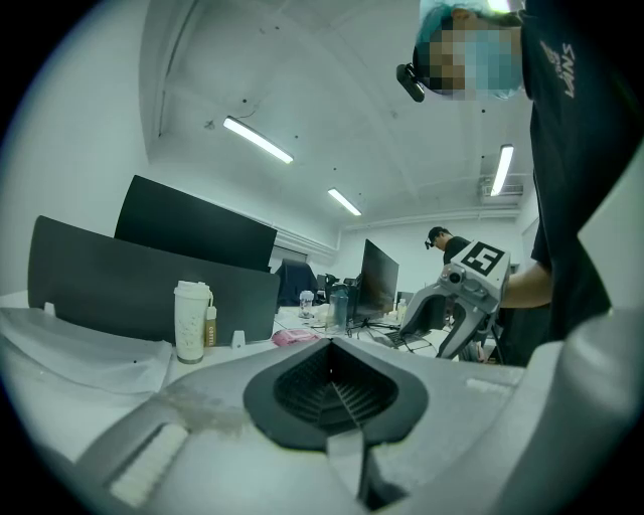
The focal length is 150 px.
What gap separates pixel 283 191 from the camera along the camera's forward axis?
3393 millimetres

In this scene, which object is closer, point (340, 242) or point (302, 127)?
point (302, 127)

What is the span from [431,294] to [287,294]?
46.89 inches

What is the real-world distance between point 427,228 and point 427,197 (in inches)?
29.04

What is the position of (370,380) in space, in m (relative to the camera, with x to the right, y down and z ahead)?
(0.024, 0.063, 0.065)

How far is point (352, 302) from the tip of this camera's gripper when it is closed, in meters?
0.639

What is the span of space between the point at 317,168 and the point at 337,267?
2629mm

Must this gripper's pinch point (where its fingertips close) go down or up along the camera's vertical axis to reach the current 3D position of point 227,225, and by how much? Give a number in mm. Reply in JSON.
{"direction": "up", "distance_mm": 184}

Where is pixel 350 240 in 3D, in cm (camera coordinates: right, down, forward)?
(75.1, -54.6, 430.9)

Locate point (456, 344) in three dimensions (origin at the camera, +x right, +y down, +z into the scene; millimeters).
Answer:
(158, 102, 133)

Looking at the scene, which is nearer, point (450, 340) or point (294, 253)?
point (450, 340)

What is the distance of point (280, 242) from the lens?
11.222 ft

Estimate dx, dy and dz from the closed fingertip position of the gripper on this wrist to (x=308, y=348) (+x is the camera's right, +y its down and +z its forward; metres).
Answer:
(-0.019, 0.005, -0.020)

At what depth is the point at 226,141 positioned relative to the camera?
6.761 feet

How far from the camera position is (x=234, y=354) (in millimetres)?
356

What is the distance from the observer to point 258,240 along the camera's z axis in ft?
2.050

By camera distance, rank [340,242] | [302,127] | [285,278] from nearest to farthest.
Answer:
1. [285,278]
2. [302,127]
3. [340,242]

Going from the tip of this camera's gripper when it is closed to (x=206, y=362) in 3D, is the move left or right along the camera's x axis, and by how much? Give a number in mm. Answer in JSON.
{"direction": "left", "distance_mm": 301}

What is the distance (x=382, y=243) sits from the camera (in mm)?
3665

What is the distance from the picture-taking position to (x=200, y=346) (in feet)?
0.891

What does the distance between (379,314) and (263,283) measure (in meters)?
0.680

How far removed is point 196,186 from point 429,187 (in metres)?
4.600

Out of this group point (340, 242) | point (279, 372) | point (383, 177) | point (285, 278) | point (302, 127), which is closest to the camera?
point (279, 372)

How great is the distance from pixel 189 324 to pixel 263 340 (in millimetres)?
295

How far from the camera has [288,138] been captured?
218.3 centimetres

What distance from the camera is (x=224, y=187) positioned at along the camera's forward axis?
247.5cm

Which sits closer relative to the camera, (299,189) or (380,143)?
(380,143)
